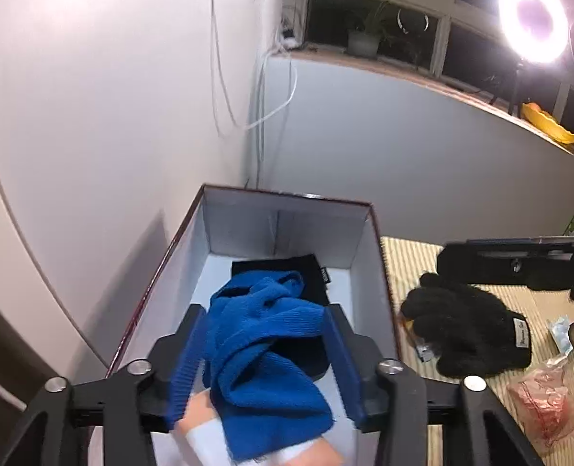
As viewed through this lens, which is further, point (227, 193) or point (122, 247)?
point (227, 193)

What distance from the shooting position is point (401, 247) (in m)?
0.41

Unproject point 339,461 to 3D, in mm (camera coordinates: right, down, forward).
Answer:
(40, 158, 157)

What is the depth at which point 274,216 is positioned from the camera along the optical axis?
324mm

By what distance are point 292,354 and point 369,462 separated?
0.362 feet

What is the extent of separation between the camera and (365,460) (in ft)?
0.57

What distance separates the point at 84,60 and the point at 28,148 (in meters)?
0.07

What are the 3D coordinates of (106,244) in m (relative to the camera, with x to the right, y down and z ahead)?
(-0.145, 0.009, 0.206)

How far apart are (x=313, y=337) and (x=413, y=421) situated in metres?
0.17

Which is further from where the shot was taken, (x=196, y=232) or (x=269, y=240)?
(x=269, y=240)

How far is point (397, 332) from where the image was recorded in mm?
182

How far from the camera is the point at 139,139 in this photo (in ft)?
0.74

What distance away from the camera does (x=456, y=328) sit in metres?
0.27

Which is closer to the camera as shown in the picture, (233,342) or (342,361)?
(342,361)

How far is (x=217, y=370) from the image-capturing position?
171 mm

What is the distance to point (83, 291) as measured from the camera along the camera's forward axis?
180 mm

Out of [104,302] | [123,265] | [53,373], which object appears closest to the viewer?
[53,373]

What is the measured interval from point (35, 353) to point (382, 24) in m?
1.40

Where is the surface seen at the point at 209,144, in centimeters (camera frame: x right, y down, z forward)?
(-11.2, -13.1, 40.8)

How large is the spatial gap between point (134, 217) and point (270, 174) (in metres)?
0.54

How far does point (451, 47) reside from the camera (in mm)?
1017

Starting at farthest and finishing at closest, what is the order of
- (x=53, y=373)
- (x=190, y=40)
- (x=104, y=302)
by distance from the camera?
1. (x=190, y=40)
2. (x=104, y=302)
3. (x=53, y=373)

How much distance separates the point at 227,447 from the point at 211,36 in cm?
43.4
